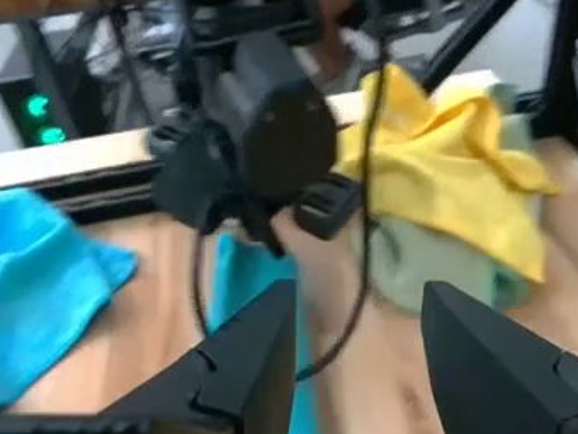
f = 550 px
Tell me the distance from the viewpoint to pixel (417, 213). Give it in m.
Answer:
0.437 metres
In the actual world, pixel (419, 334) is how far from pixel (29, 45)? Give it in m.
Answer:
1.439 metres
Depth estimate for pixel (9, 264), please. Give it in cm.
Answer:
49.3 centimetres
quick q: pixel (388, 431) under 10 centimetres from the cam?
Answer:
no
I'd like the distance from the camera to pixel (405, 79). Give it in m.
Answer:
0.531 metres
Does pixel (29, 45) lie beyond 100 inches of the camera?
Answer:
no
